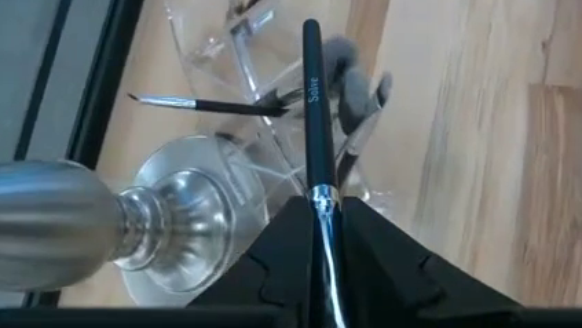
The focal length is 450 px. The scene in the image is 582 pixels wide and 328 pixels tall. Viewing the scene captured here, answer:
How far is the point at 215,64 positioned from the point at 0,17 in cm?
233.5

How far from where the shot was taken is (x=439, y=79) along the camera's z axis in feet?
0.893

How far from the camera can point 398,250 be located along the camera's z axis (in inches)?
3.05

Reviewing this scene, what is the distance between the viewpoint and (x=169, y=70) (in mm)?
365

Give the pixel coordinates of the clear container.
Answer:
(215,14)

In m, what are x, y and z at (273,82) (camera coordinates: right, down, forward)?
(-0.013, -0.059, 0.320)

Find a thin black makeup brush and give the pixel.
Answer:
[313,97]

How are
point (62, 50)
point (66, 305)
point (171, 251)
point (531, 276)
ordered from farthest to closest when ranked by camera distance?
point (62, 50), point (66, 305), point (171, 251), point (531, 276)

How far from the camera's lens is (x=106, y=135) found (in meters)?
0.383

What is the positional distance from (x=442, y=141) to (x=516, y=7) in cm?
9.0

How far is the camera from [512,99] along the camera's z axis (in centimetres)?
25.3

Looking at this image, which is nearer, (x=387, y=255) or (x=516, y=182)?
(x=387, y=255)

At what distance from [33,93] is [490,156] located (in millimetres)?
2104

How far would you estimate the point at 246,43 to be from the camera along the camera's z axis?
1.102 feet

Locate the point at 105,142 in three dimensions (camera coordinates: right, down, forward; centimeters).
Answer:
(-16.1, -1.9, 38.2)

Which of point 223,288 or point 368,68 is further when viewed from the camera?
point 368,68

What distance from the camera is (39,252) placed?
18.4cm

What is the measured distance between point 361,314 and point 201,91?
288 mm

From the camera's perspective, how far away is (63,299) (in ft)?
1.224
